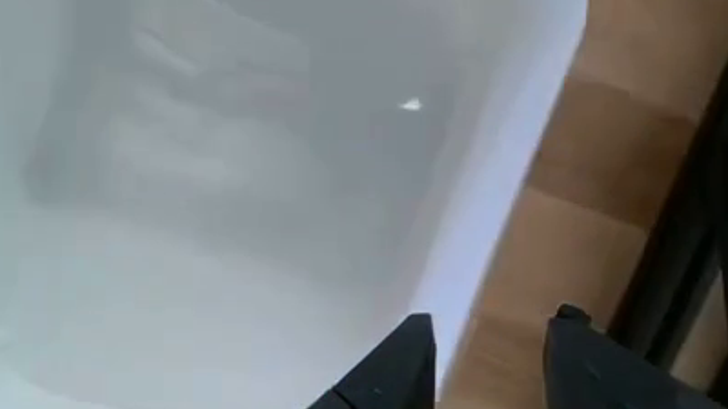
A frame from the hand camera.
100 mm: is point 235,309 farther than that from the camera? Return a boolean.

true

Quick one: depth of point 297,217?

211 mm

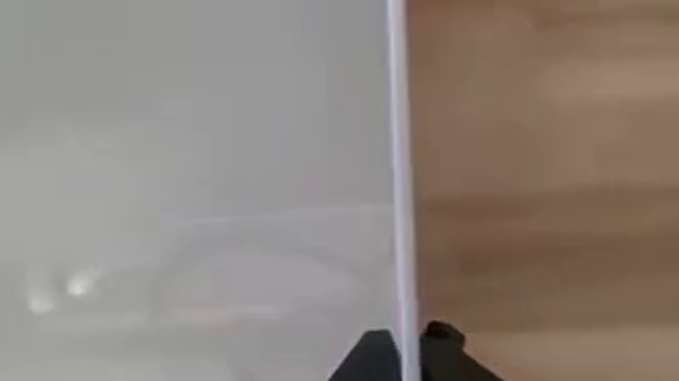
200 mm: is point 140,153 farther than that from the camera? Return a boolean.

true

Quick one: depth of point 325,184?

260 mm

